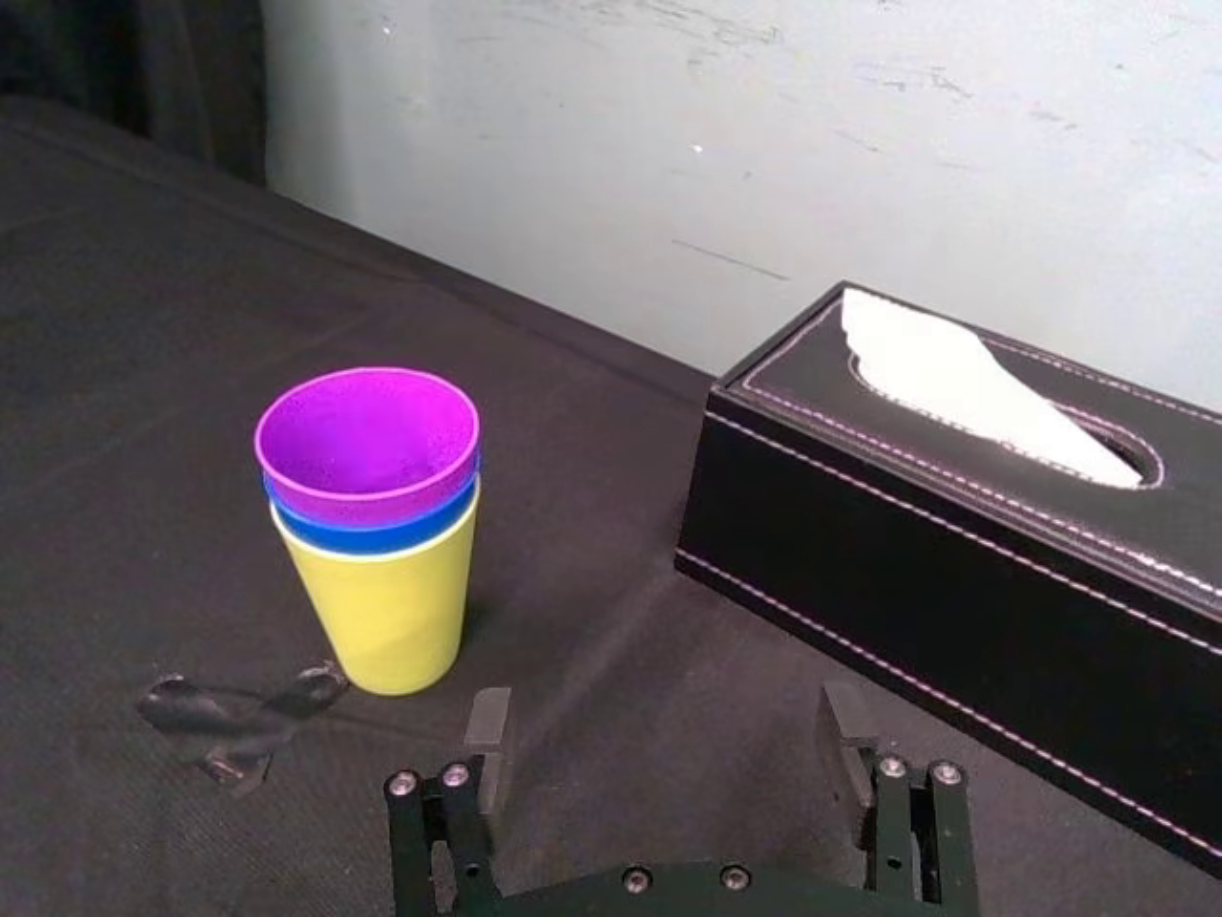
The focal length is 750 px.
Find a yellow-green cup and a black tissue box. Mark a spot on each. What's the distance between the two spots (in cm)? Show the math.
Yellow-green cup: at (388, 610), depth ≈ 23.1 cm
Black tissue box: at (1037, 602), depth ≈ 23.4 cm
Gap in the image plane ≈ 20.2 cm
Depth gap = 23.4 - 23.1 = 0.3 cm
Distance = √(gap in the image plane² + depth gap²) = √(20.2² + 0.3²) = 20.2 cm
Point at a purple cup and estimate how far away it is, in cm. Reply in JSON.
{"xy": [371, 444], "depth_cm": 25.0}
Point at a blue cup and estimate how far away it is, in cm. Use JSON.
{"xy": [340, 539], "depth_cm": 20.8}
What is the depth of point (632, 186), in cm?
71.6
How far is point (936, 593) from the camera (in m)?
0.26
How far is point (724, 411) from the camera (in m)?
0.27
